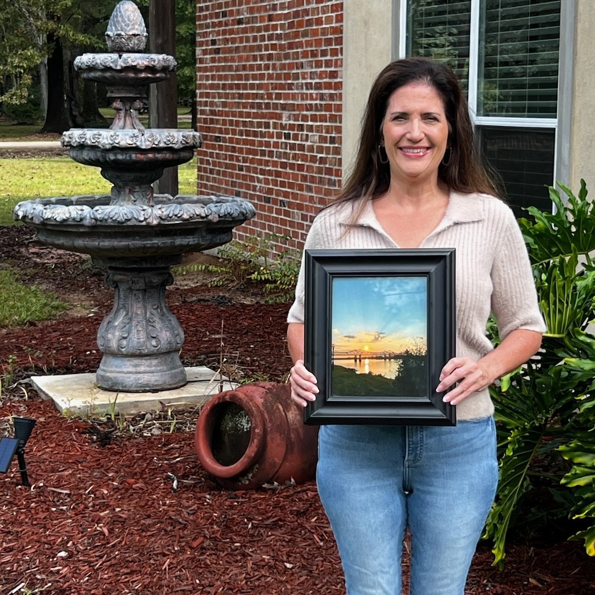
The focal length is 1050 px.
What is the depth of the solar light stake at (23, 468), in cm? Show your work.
Endpoints: (19, 443), (25, 487)
Actual size: about 21.1 cm
Size in the image = sqrt((25 - 19)^2 + (487 - 443)^2) = 44 px
Distance from the camera = focal length * actual size / size in the image = 1050 * 21.1 / 44 = 503.5 cm
